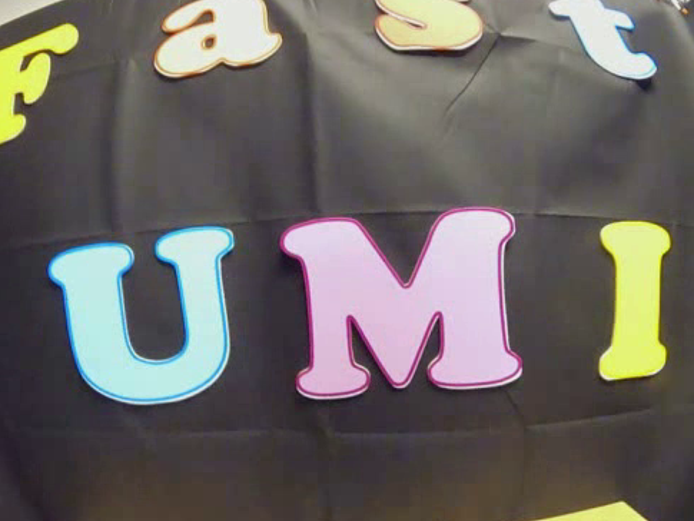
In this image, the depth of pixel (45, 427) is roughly 0.707 meters.
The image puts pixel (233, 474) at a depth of 0.684 meters.
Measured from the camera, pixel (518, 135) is 0.659 meters away.
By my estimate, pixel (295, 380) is 0.676 meters from the camera.
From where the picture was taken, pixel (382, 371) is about 0.670 meters away.
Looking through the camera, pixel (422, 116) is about 0.666 meters away.
